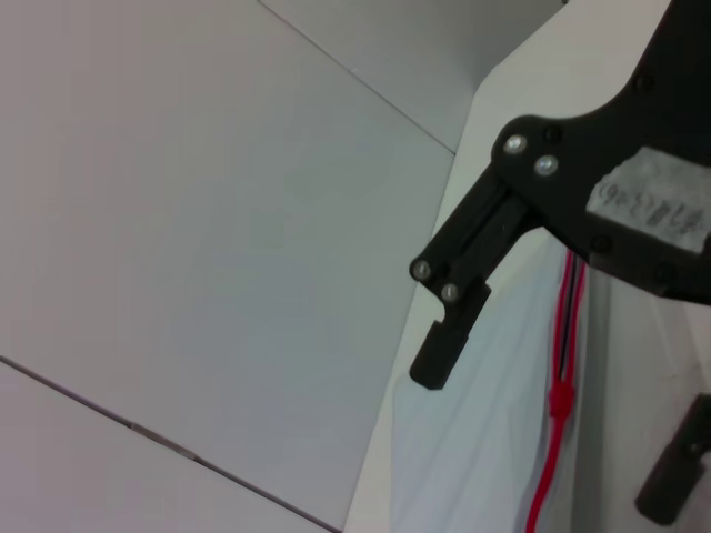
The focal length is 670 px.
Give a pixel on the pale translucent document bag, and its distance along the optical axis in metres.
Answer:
(467, 445), 0.434 metres

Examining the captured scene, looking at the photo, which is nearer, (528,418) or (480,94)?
(528,418)

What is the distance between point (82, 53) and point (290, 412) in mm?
342

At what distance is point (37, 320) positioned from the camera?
45.9 cm

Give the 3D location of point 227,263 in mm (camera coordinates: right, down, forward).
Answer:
(-100, -5, 561)

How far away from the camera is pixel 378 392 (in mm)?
591

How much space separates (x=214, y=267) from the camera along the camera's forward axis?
1.816 feet

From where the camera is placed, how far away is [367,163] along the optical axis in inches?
27.97

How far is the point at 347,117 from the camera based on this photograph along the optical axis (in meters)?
0.726

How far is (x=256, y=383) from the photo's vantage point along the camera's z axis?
0.530 metres

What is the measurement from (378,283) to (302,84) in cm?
22.8

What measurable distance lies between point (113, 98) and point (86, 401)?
257 mm

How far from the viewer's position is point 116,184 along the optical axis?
1.753 ft

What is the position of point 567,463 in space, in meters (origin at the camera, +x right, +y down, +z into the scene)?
(0.111, 0.099, 0.346)

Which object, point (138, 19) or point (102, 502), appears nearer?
point (102, 502)

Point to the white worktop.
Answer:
(522,78)

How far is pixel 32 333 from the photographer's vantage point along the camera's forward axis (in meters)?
0.454

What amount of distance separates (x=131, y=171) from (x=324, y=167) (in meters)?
0.199

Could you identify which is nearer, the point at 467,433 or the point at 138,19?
the point at 467,433
